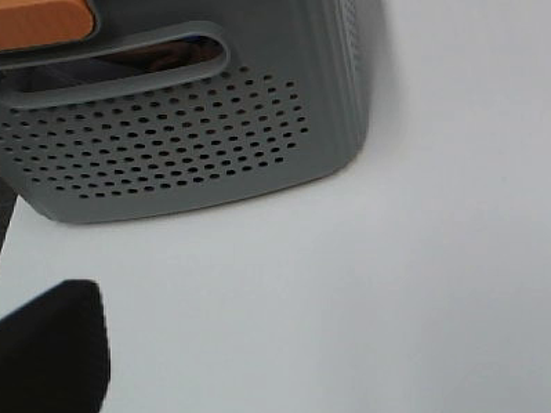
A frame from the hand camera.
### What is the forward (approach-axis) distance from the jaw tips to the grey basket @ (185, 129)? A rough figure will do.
About 10 inches along the axis.

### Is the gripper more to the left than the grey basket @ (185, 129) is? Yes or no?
No.

